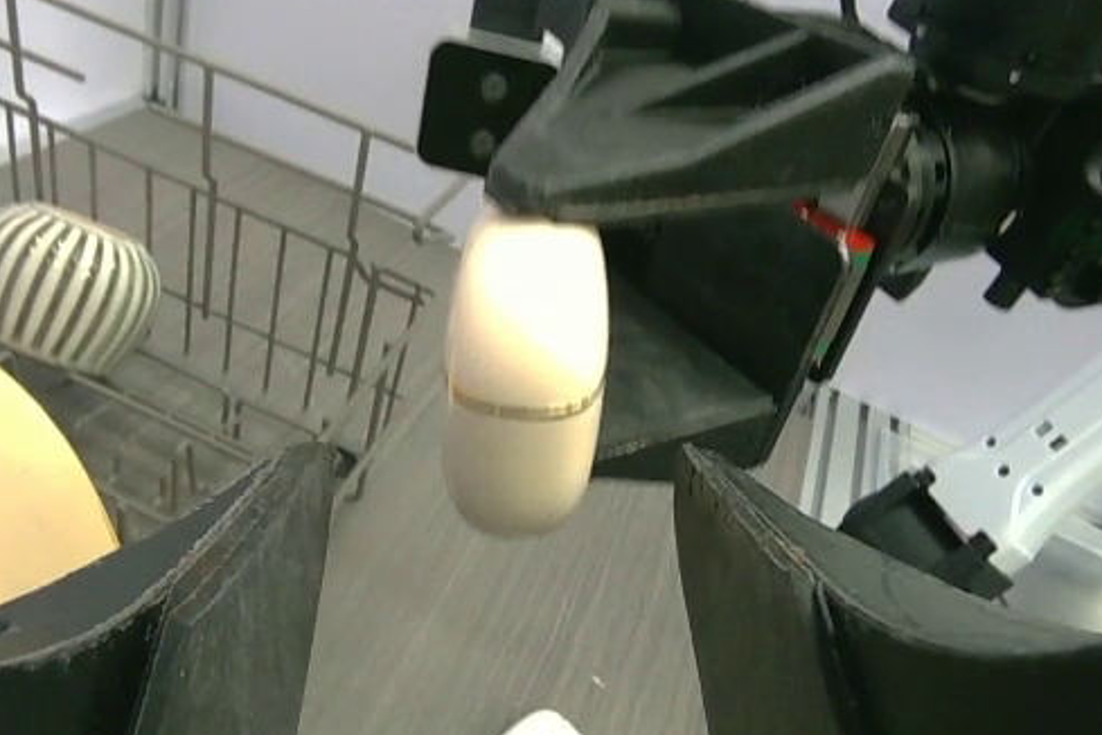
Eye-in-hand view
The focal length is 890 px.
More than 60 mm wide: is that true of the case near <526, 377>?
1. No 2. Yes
1
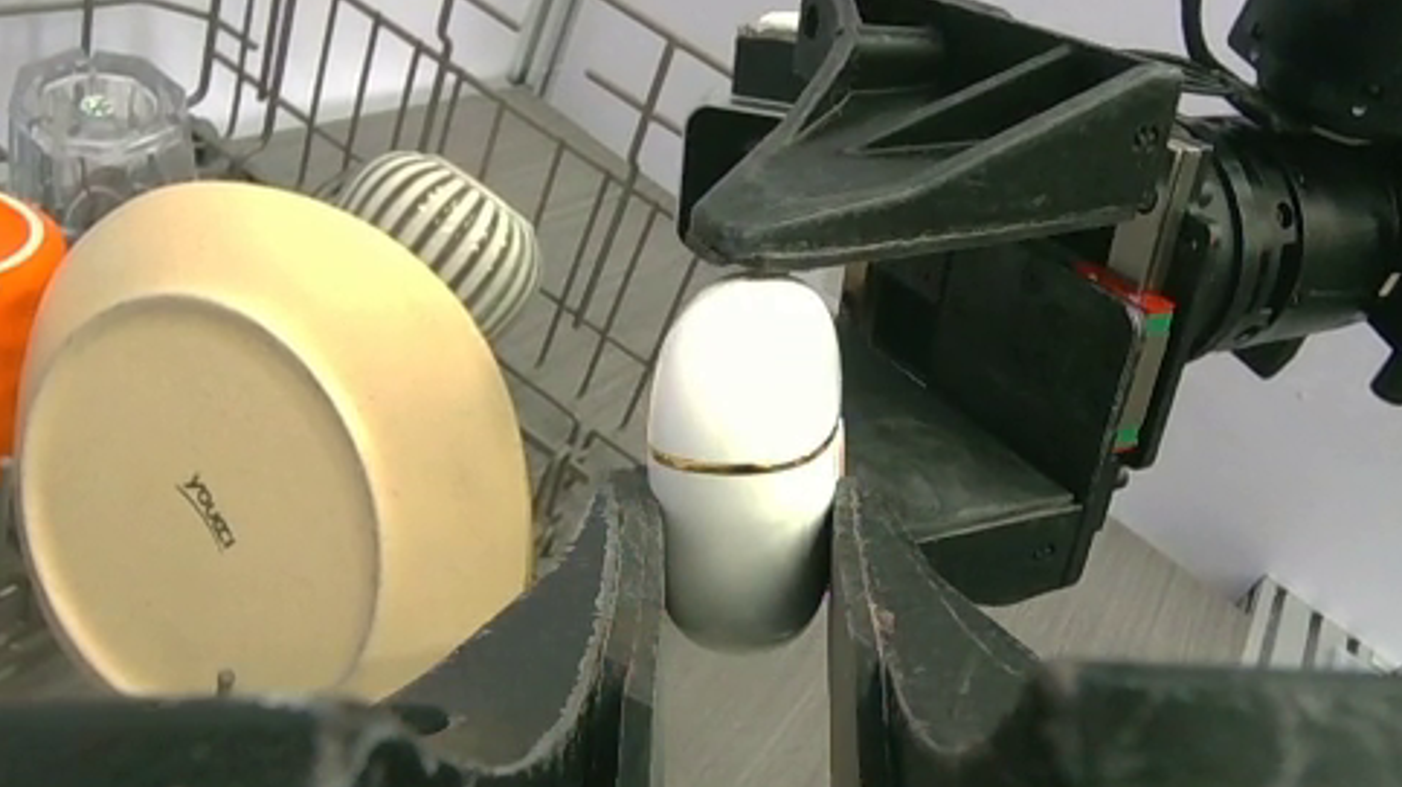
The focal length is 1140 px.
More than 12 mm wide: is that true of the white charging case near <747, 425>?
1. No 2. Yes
2
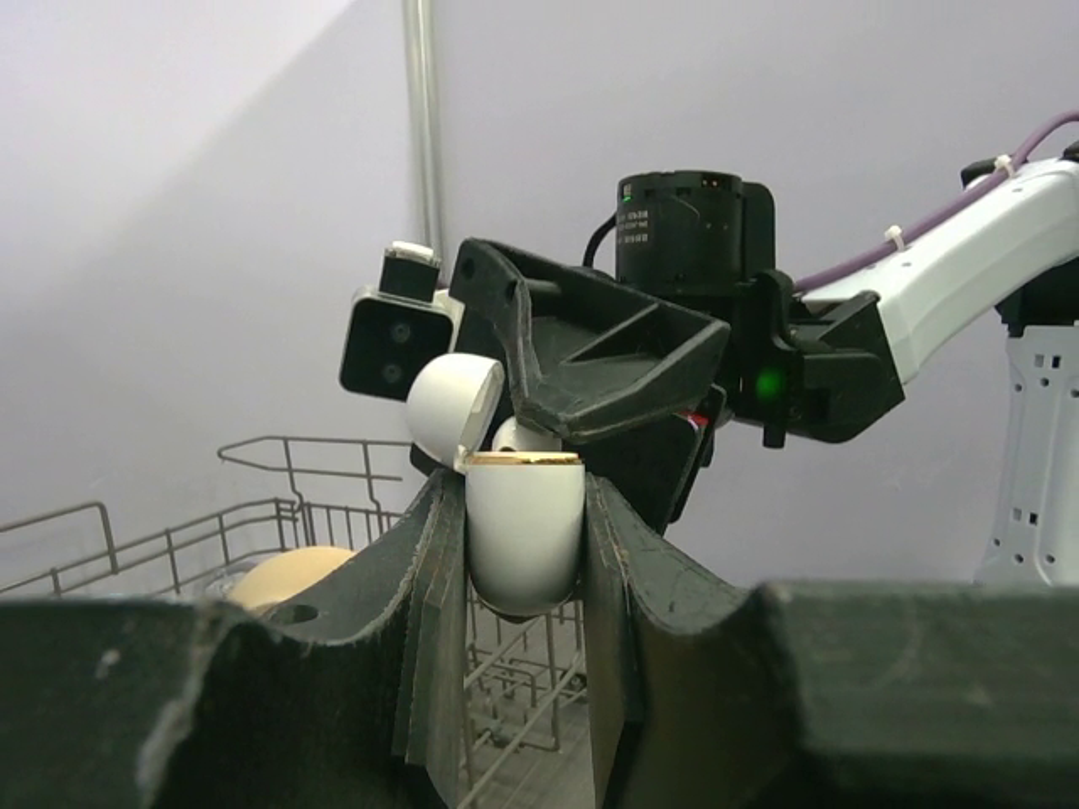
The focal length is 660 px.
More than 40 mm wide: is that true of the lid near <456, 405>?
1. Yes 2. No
2
